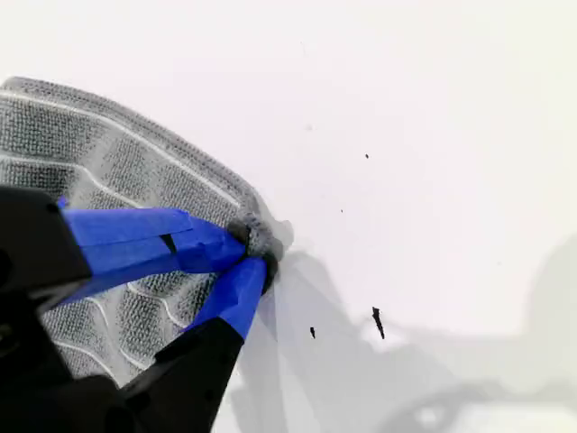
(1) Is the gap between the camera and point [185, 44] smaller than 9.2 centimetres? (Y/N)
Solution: N
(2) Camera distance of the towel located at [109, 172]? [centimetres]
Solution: 15.5 centimetres
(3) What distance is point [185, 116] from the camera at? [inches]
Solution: 6.1 inches
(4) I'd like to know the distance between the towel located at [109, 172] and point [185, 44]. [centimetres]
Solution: 5.6 centimetres
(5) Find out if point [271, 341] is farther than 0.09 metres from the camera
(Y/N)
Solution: Y
